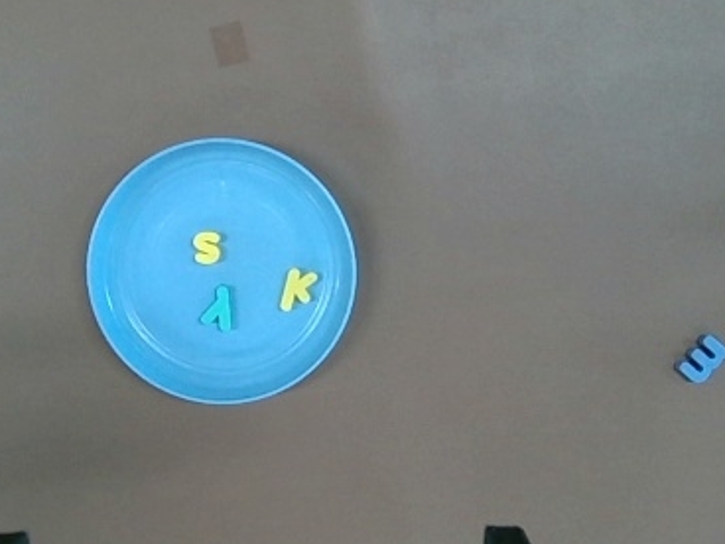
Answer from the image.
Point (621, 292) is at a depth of 24 inches.
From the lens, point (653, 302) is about 24 inches away.
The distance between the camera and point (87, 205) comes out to 22 inches.
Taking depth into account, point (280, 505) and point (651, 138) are 16 inches apart.
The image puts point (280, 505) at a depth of 24 inches.
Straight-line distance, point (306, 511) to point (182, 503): 4 inches.
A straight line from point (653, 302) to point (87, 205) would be 17 inches long.
